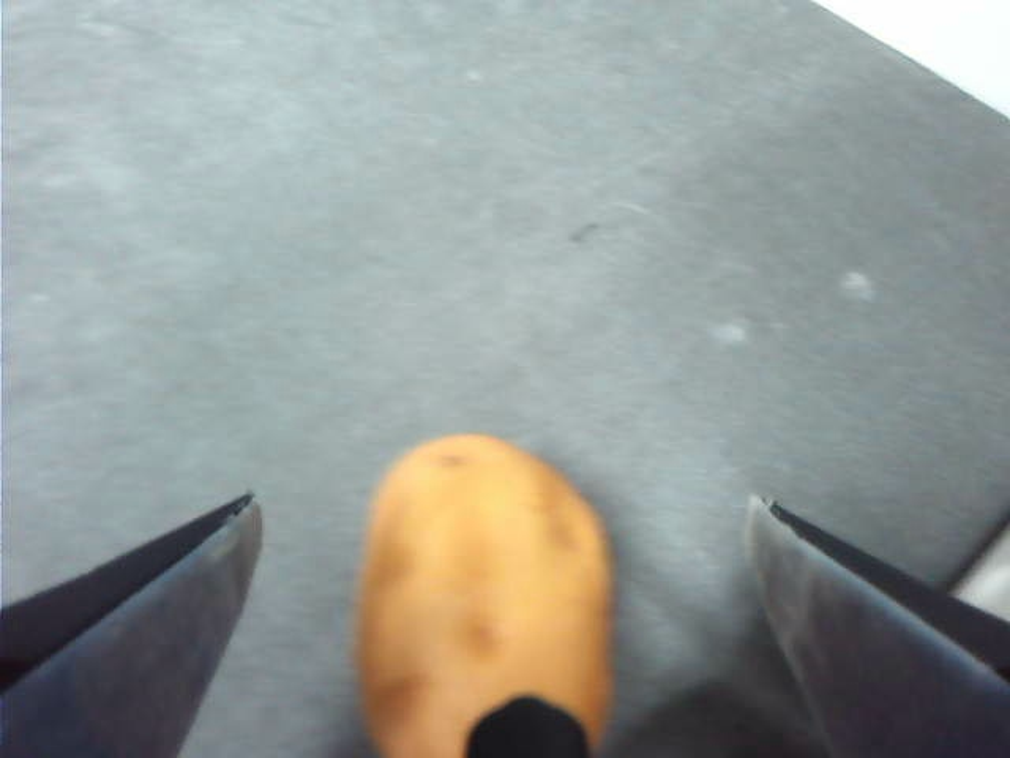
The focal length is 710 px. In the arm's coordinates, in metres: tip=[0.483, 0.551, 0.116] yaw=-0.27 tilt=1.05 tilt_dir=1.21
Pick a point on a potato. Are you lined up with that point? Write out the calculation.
Potato: at (482, 592)
Going straight down, the gripper lands at: (494, 575)
Offset right in the picture ≈ -0.002 m
Offset up in the picture ≈ -0.004 m
Picture right, in the arm's axes = (cos(yaw), sin(yaw)) = (cos(-0.27), sin(-0.27)) = (0.964, -0.267)
Picture up, in the arm's axes = (-sin(yaw), cos(yaw)) = (0.267, 0.964)
Move = offset right × picture right + offset up × picture up = -0.002 × (0.964, -0.267) + (-0.004) × (0.267, 0.964) = (-0.003, -0.003) m
Goal = tip + move = (0.483, 0.551) + (-0.003, -0.003) = (0.480, 0.548) m
Distance to move = √((-0.003)² + (-0.003)²) = 0.004 m
Lined up (within 0.02 m)? 0.004 < 0.02, so yes
